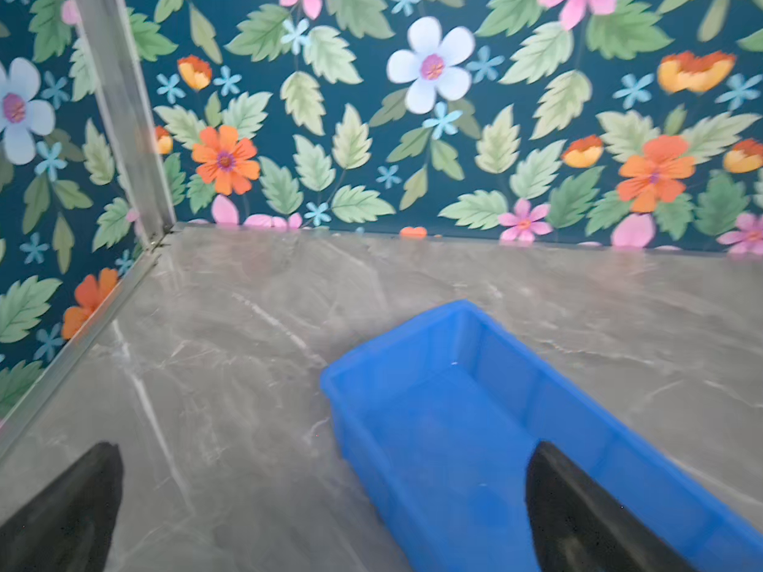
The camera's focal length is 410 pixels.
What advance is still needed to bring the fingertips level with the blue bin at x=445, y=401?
16.3 centimeters
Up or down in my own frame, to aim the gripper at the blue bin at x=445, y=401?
down
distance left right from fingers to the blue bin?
right by 9.0 centimeters
